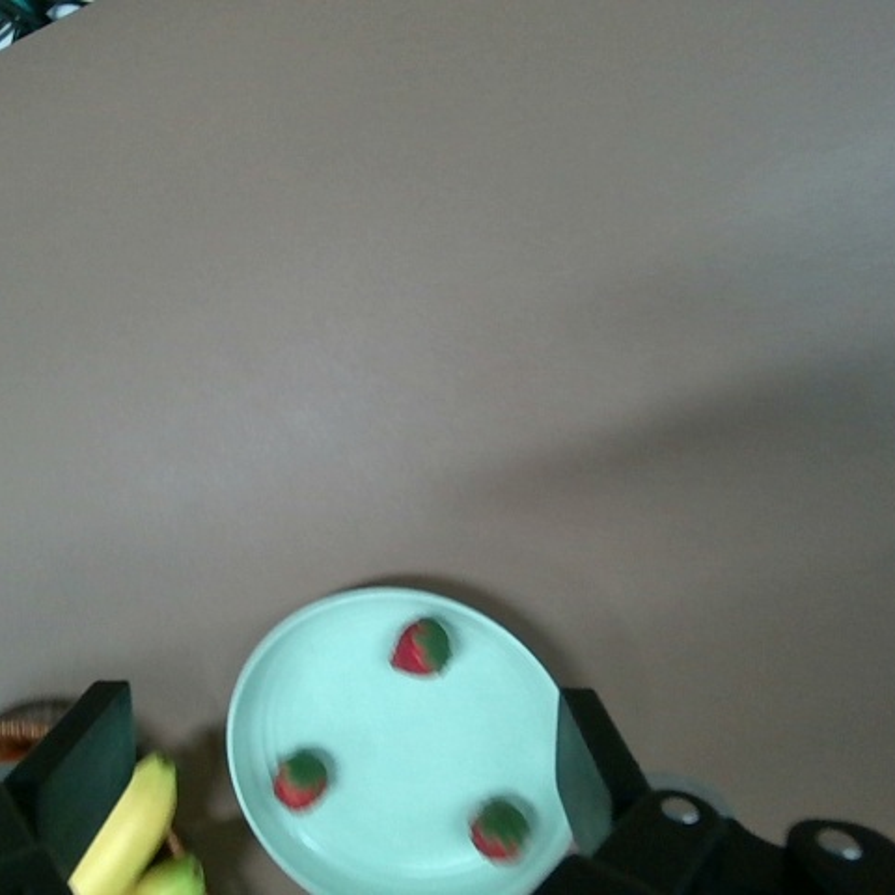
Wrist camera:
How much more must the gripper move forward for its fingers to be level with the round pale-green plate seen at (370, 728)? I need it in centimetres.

25cm.

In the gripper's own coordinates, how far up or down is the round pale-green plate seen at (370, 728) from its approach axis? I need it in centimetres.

12cm down.

